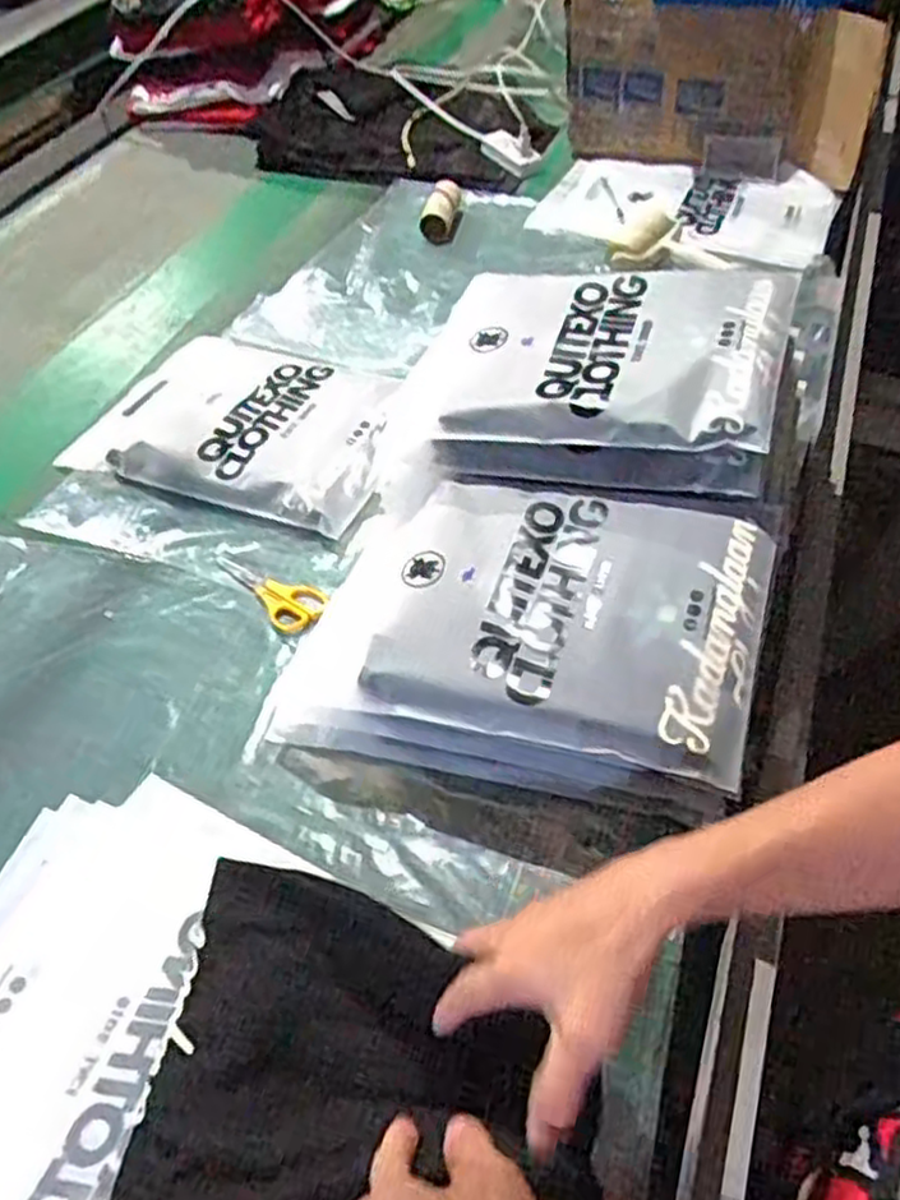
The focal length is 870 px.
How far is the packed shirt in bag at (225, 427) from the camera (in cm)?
94.6
